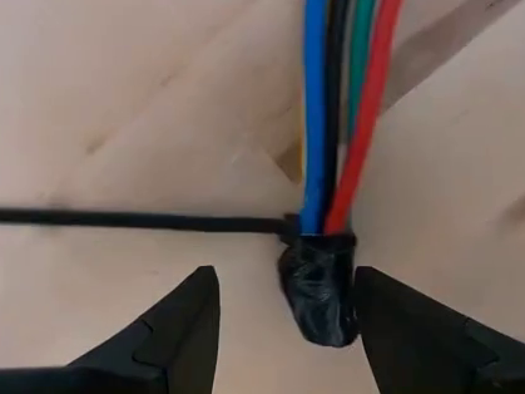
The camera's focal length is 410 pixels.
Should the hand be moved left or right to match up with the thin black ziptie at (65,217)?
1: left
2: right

1

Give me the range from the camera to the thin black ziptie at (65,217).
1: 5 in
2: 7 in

1

